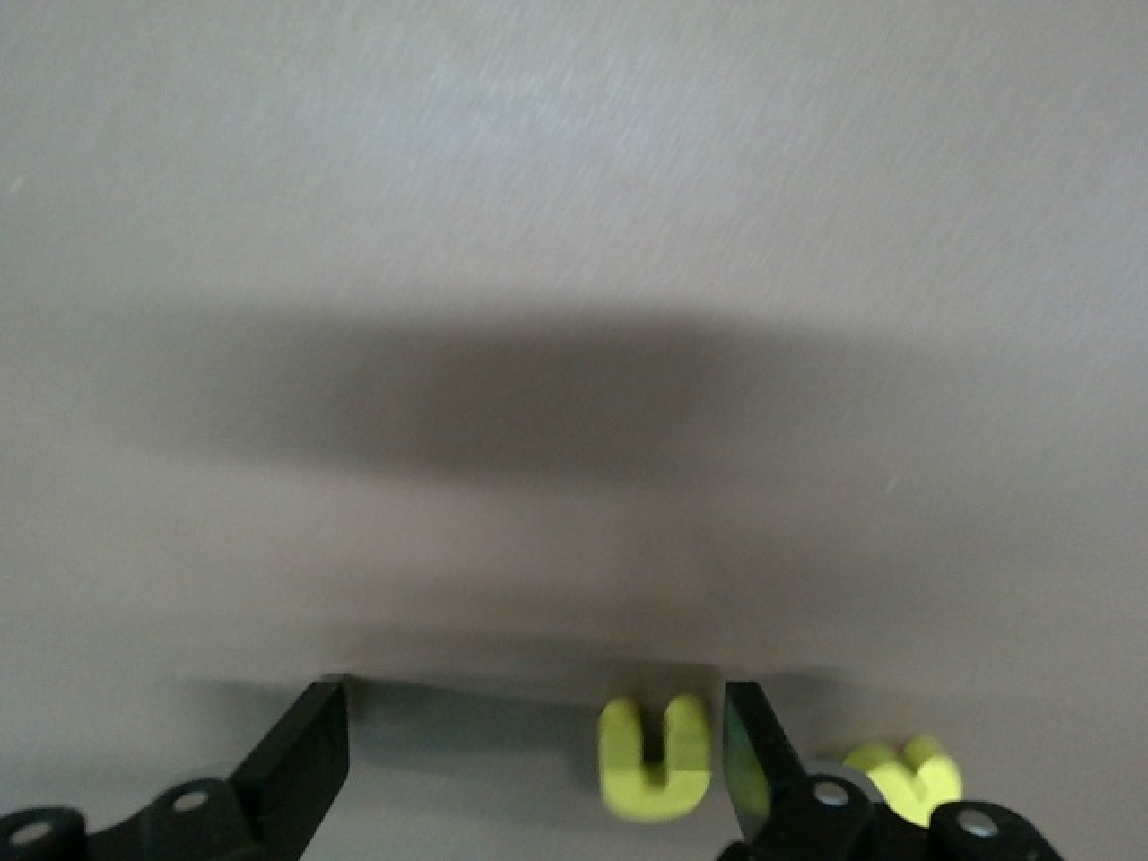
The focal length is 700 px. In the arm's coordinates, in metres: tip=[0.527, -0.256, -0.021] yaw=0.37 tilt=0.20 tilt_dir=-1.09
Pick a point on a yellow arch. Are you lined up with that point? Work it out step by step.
Yellow arch: at (655, 756)
Spot straight below the gripper: (535, 701)
Offset right in the picture ≈ 0.027 m
Offset up in the picture ≈ -0.005 m
Picture right, in the arm's axes = (cos(yaw), sin(yaw)) = (cos(0.37), sin(0.37)) = (0.932, 0.362)
Picture up, in the arm's axes = (-sin(yaw), cos(yaw)) = (-0.362, 0.932)
Move = offset right × picture right + offset up × picture up = 0.027 × (0.932, 0.362) + (-0.005) × (-0.362, 0.932) = (0.027, 0.005) m
Goal = tip + move = (0.527, -0.256) + (0.027, 0.005) = (0.554, -0.251) m
Length of the move = √(0.027² + 0.005²) = 0.027 m
Lined up (within 0.02 m)? 0.027 ≥ 0.02, so no
